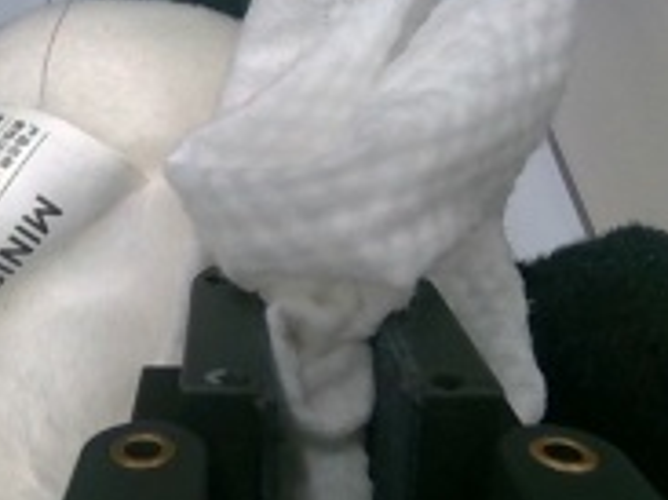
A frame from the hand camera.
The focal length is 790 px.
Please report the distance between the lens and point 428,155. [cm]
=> 8.7 cm.
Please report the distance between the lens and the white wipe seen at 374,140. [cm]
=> 8.6 cm.
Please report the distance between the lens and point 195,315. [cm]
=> 8.9 cm.
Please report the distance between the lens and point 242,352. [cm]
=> 8.2 cm.
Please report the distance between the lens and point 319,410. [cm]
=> 9.2 cm.
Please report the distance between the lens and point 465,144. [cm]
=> 8.9 cm.
